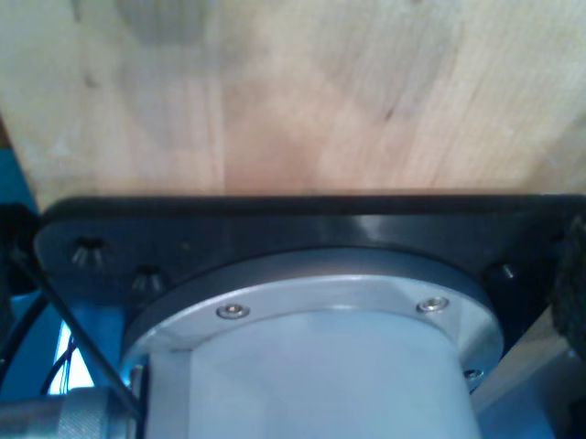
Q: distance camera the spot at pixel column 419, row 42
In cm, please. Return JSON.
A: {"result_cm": 10.0}
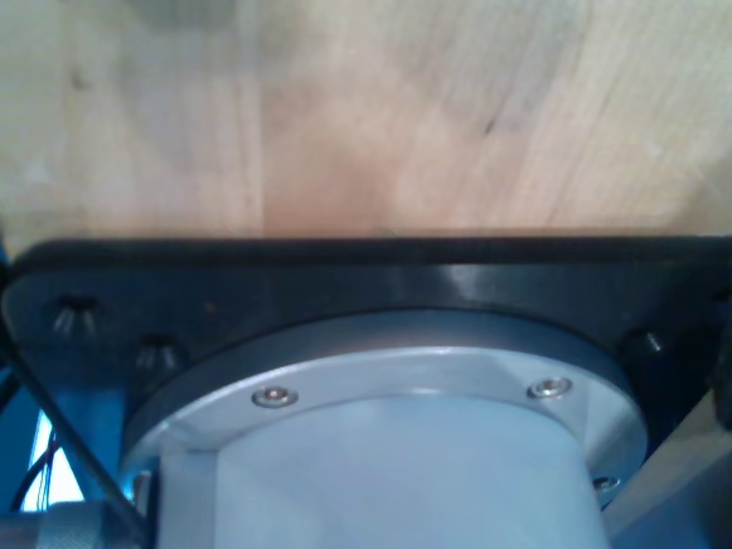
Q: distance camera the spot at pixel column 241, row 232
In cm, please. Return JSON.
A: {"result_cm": 12.6}
